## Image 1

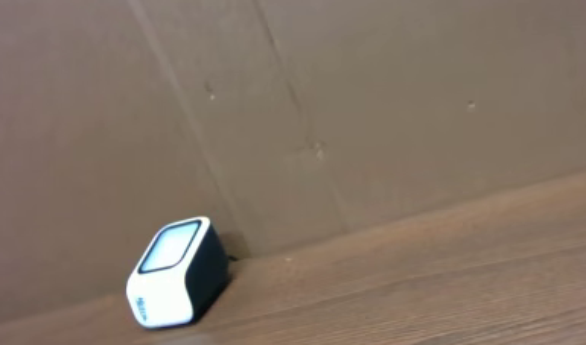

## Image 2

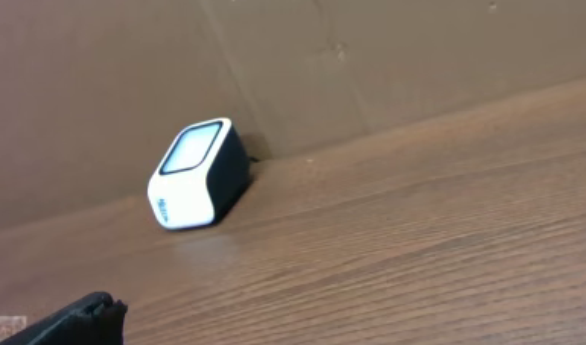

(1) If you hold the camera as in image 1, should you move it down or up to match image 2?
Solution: down
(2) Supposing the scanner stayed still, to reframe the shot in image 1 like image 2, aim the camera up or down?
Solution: down
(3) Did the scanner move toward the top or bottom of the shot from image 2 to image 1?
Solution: bottom
